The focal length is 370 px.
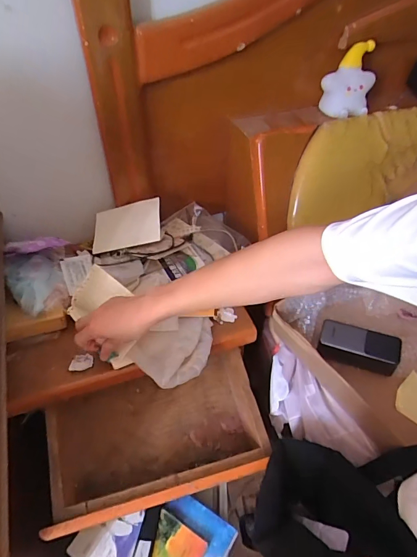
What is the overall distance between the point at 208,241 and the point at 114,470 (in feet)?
1.552

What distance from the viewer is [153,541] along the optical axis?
670mm

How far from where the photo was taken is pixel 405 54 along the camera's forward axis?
0.774m

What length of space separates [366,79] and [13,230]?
30.41 inches

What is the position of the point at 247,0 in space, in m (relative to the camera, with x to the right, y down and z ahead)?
(0.064, -0.453, 0.608)

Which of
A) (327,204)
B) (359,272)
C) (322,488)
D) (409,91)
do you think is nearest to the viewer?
(359,272)

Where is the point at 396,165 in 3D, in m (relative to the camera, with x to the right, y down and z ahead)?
(0.395, -0.237, 0.782)

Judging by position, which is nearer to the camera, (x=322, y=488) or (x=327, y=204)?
(x=322, y=488)

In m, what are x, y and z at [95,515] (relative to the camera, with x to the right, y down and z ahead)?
(-0.161, 0.339, 0.532)

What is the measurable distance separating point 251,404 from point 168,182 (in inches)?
19.50

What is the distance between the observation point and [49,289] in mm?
644

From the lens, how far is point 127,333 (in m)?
0.515

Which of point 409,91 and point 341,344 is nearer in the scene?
point 341,344

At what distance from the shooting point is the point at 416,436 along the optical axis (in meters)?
0.577

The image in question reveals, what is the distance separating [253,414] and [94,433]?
28.8cm

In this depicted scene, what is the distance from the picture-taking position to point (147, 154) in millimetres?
775

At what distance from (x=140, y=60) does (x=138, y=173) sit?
0.760 ft

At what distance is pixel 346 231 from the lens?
362 millimetres

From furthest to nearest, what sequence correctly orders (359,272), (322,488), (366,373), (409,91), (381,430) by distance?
1. (409,91)
2. (366,373)
3. (381,430)
4. (322,488)
5. (359,272)

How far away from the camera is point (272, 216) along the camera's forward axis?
74.1 cm

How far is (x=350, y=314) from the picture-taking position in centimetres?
71.2

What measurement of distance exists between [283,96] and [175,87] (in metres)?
0.268

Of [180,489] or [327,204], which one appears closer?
[180,489]
